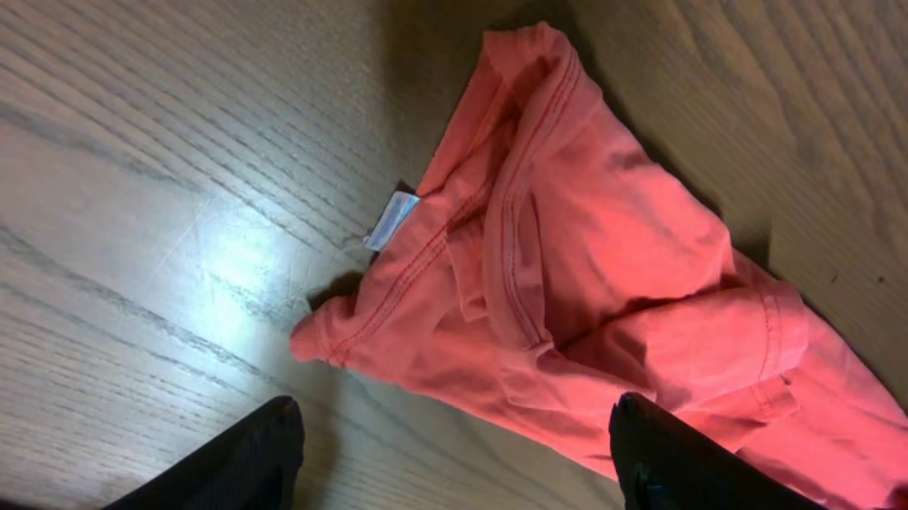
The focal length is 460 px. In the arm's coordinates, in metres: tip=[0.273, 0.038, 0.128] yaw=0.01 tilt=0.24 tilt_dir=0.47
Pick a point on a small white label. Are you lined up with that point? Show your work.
Small white label: at (405, 200)
Spot straight below the gripper: (394, 231)
Gap right in the image ≈ 0.006 m
Gap up in the image ≈ 0.014 m
Image right, in the arm's axes = (cos(yaw), sin(yaw)) = (cos(0.01), sin(0.01)) = (1.000, 0.010)
Image up, in the arm's axes = (-sin(yaw), cos(yaw)) = (-0.010, 1.000)
Move = gap right * image right + gap up * image up = 0.006 * (1.000, 0.010) + 0.014 * (-0.010, 1.000) = (0.006, 0.014) m
Target = tip + move = (0.273, 0.038) + (0.006, 0.014) = (0.279, 0.052) m
Distance to move = sqrt(0.006^2 + 0.014^2) = 0.015 m
Lined up (within 0.02 m)? 0.015 < 0.02, so yes
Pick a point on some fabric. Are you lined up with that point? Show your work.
Fabric: at (562, 291)
Spot straight below the gripper: (394, 231)
Gap right in the image ≈ 0.087 m
Gap up in the image ≈ -0.036 m
Image right, in the arm's axes = (cos(yaw), sin(yaw)) = (cos(0.01), sin(0.01)) = (1.000, 0.010)
Image up, in the arm's axes = (-sin(yaw), cos(yaw)) = (-0.010, 1.000)
Move = gap right * image right + gap up * image up = 0.087 * (1.000, 0.010) + (-0.036) * (-0.010, 1.000) = (0.087, -0.035) m
Target = tip + move = (0.273, 0.038) + (0.087, -0.035) = (0.360, 0.003) m
Distance to move = sqrt(0.087^2 + (-0.035)^2) = 0.094 m
Lined up (within 0.02 m)? 0.094 >= 0.02, so no
